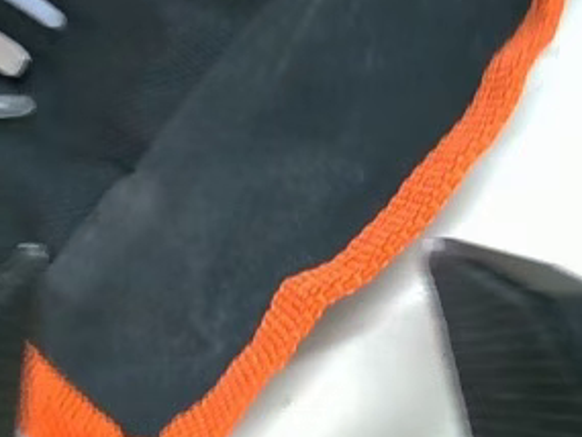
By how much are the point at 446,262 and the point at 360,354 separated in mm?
33

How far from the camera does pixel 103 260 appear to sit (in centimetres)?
12.5

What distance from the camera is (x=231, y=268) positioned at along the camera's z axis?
0.128 m

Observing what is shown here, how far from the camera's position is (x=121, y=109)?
150mm

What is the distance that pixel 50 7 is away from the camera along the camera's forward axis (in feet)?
0.524

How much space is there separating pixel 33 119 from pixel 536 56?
9.2 centimetres

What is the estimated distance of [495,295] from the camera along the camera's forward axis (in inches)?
3.43

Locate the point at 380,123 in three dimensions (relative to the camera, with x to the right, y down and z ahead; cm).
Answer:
(1.4, -1.5, 13.4)

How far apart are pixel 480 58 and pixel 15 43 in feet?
0.296

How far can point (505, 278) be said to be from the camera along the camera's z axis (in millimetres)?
88

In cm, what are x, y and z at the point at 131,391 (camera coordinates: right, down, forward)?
(-2.3, 2.5, 11.7)

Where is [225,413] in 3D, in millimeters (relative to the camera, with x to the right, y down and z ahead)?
(-9, 27, 115)

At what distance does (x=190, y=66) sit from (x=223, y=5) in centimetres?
1.5

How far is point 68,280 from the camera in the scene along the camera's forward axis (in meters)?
0.123

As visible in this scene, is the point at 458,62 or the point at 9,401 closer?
the point at 9,401

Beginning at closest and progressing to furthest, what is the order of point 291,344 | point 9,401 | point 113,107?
point 9,401, point 291,344, point 113,107

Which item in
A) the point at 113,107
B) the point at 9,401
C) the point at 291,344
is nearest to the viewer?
the point at 9,401

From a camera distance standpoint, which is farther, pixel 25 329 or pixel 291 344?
pixel 291 344

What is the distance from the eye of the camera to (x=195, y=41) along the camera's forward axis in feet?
0.494

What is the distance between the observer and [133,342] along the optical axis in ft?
0.401

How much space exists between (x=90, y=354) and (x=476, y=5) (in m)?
0.086

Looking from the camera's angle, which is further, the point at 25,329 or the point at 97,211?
the point at 97,211

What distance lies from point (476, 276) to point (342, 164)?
4.3 centimetres
